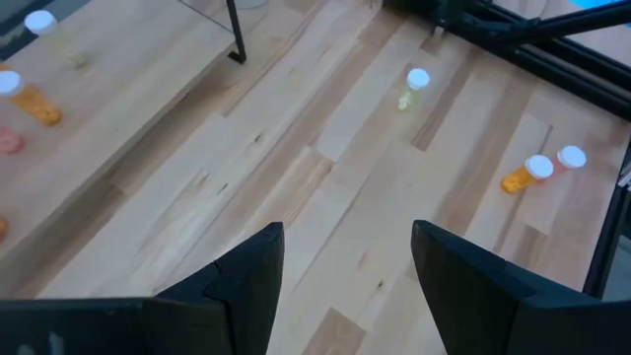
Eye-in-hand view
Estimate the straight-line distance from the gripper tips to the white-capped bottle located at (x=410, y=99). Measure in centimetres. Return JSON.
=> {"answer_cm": 38.1}
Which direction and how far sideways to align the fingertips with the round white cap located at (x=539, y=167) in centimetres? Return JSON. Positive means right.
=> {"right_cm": 23.3}
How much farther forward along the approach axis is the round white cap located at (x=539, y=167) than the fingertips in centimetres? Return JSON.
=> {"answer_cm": 23.8}
